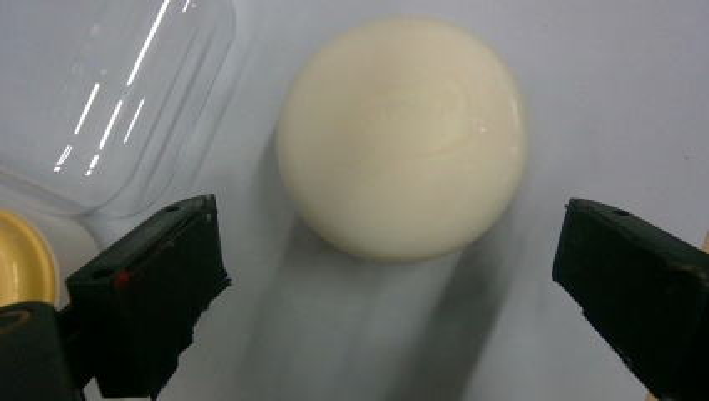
camera to the spot at pixel (430, 234) distance pls
In cm, please. Answer in a sentence.
=> I'd estimate 8.6cm.
farther from camera: the spot at pixel (59, 201) or the spot at pixel (602, 288)? Answer in a sentence.
=> The spot at pixel (59, 201) is the more distant one.
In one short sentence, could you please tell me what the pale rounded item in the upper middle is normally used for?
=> It appears to be soap, which is normally used for washing.
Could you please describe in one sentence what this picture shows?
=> A smooth, rounded cream-coloured object that looks like a bar of soap sits on a pale surface, with dark gripper fingers on either side, part of a clear plastic item at the upper left and a round yellow and white item at the left edge.
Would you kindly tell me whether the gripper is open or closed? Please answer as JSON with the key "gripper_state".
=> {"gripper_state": "open"}
